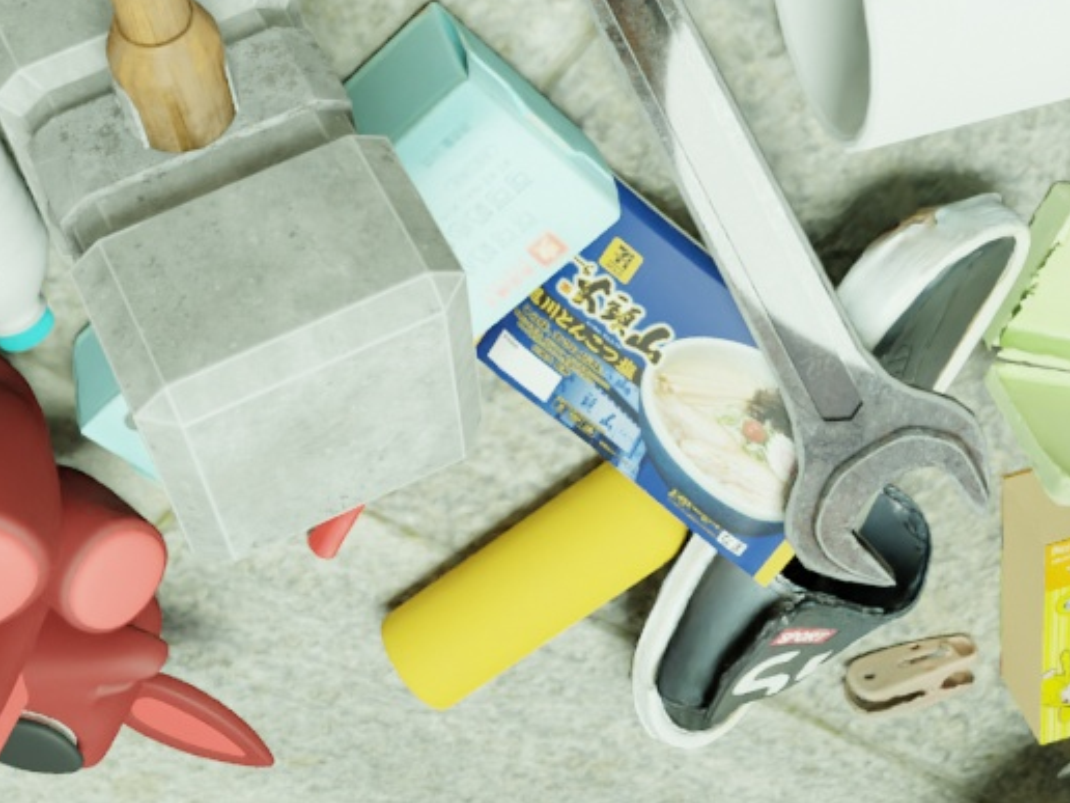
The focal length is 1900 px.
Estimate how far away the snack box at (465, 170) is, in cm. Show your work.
Edges: (140, 474), (541, 93)
Actual size ≈ 17.6 cm
Size in the image = √((541 - 140)² + (474 - 93)²) = 553 px
Depth = focal length × actual size / size in the image = 1900 × 17.6 / 553 = 60.5 cm
